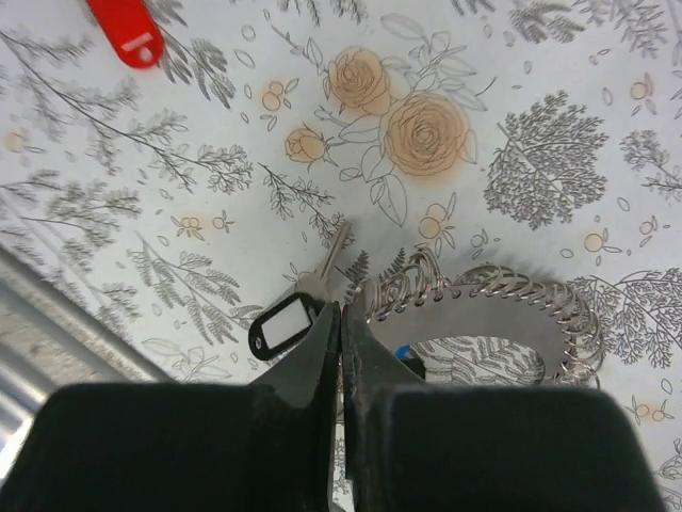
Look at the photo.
range to the point at (542, 371) - 21.7 centimeters
the point at (169, 470) depth estimate - 3.0 centimeters
camera proximity the point at (631, 48) vs the point at (44, 266) - the point at (631, 48)
